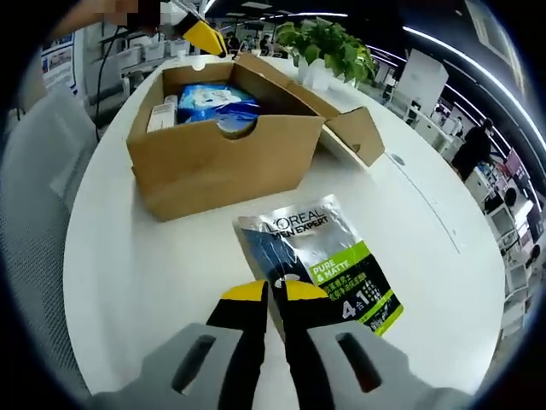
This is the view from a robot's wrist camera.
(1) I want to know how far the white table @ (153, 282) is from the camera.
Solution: Approximately 11.1cm
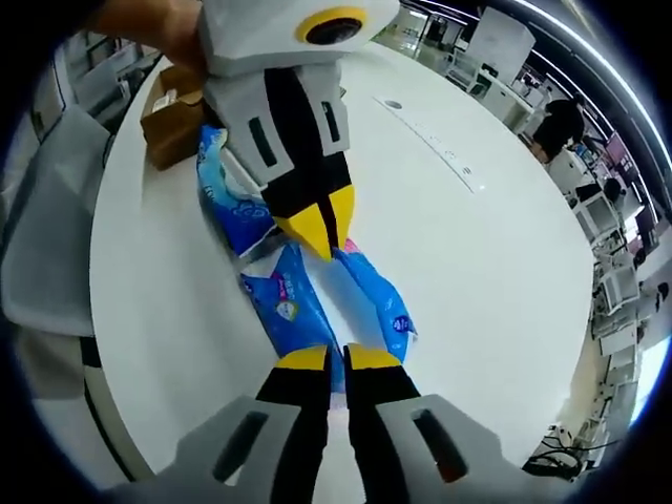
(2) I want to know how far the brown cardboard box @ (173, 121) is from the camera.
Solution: Approximately 18.3cm
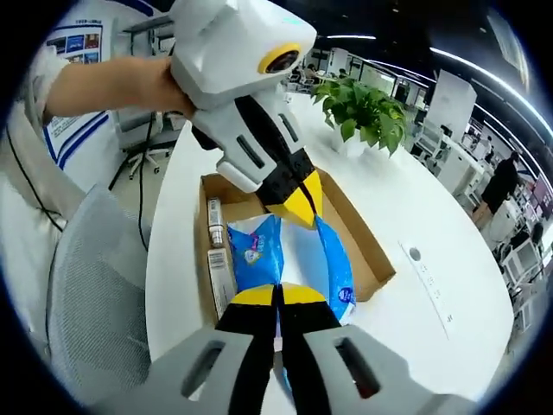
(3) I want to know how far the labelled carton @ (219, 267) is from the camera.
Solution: Approximately 23.9cm
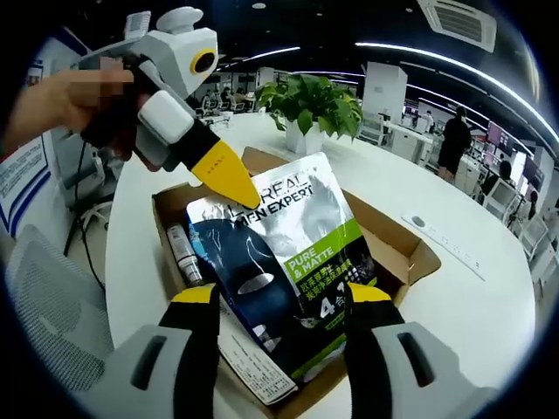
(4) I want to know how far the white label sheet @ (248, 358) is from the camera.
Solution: Approximately 9.8cm
